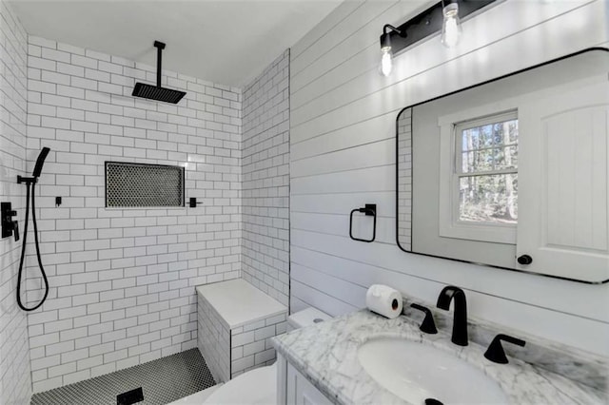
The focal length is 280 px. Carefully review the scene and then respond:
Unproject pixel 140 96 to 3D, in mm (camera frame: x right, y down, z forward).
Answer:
(-1420, -918, 2420)

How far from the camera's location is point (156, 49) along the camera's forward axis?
227 cm

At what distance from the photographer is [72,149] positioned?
2227 millimetres

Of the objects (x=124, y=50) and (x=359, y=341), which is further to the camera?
(x=124, y=50)

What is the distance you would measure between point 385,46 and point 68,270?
108 inches

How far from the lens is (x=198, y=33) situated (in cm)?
206

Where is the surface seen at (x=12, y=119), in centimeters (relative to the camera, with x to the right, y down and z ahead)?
(-187, -53, 179)

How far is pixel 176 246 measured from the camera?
2.66 m

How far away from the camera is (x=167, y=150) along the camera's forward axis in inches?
103

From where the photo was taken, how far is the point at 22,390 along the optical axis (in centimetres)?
187

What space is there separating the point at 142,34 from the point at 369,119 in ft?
6.01

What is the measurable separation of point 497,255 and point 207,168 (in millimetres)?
2524

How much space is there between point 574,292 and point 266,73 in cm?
251

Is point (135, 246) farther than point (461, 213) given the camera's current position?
Yes

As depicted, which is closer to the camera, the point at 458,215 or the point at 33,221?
the point at 458,215

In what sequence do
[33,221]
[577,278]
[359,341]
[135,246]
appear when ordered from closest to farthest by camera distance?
[577,278], [359,341], [33,221], [135,246]

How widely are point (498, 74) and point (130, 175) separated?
2.68m

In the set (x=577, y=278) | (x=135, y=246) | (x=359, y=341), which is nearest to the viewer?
(x=577, y=278)

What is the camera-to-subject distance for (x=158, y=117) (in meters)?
2.57

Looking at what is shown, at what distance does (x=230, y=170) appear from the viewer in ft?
9.74

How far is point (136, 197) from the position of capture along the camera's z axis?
2504 mm

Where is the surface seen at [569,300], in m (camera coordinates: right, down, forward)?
(0.81, 0.30, 0.85)

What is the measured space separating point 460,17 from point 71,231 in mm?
2872
